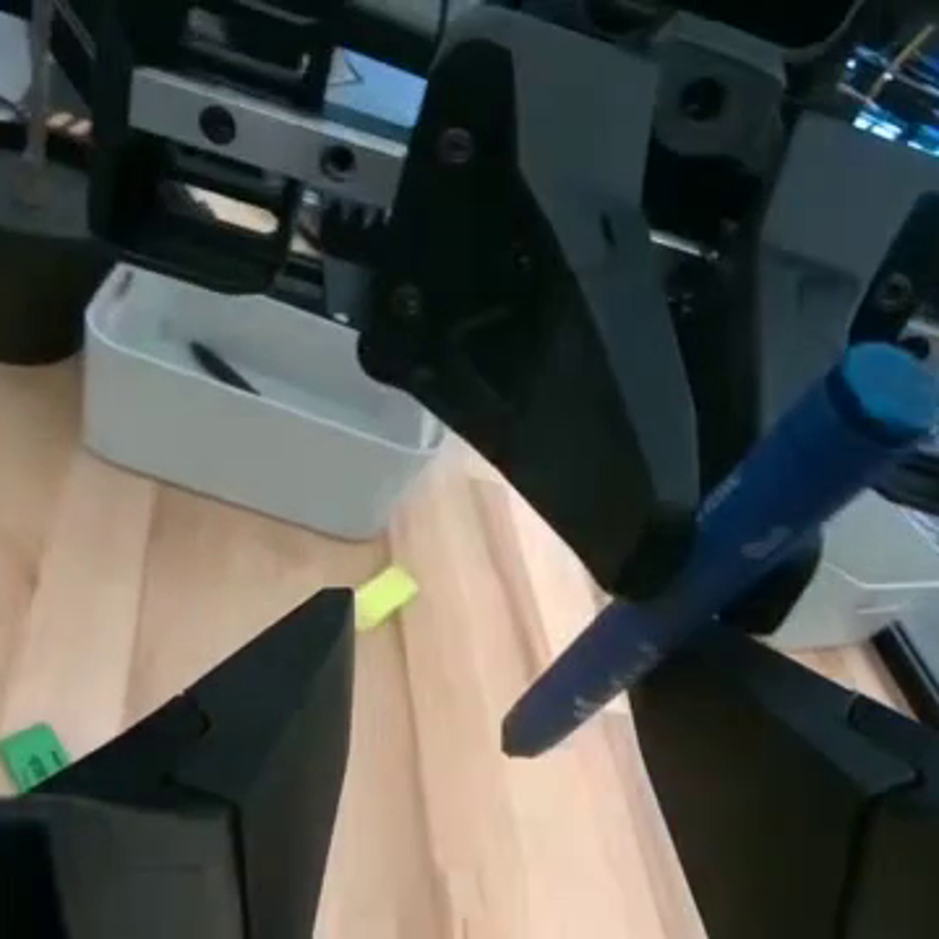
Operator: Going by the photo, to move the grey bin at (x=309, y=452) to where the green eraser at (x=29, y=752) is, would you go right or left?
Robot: Left
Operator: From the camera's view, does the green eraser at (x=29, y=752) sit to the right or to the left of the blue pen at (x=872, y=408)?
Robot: Left
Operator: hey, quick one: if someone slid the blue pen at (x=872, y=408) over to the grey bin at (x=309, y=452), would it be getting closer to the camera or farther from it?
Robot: Farther
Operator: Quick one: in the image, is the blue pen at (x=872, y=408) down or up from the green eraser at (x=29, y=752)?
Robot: Up
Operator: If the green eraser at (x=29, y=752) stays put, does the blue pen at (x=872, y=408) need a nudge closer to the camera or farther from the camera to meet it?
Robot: Farther
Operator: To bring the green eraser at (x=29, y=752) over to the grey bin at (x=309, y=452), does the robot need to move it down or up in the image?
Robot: Up
